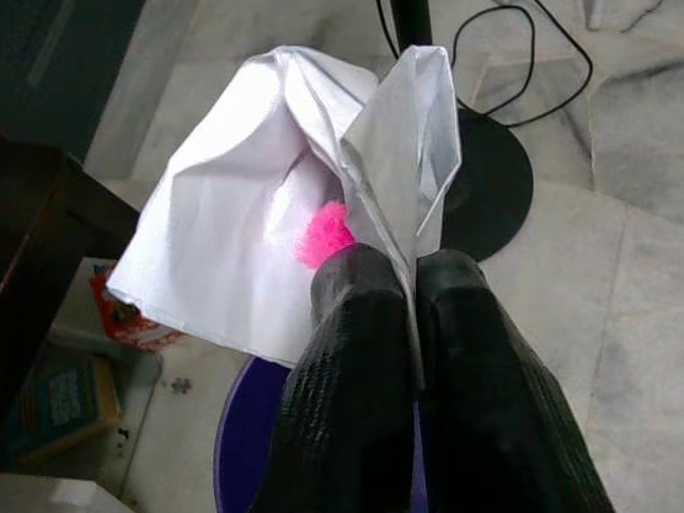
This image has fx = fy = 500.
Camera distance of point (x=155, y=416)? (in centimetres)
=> That's 80.7 centimetres.
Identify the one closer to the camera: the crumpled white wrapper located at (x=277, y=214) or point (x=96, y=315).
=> The crumpled white wrapper located at (x=277, y=214) is in front.
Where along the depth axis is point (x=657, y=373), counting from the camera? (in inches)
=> Looks like 25.4 inches.
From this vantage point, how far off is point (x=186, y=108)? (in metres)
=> That's 0.992 metres.
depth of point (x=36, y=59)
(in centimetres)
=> 90.0 centimetres from the camera.
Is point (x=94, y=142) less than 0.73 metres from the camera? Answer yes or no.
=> No.
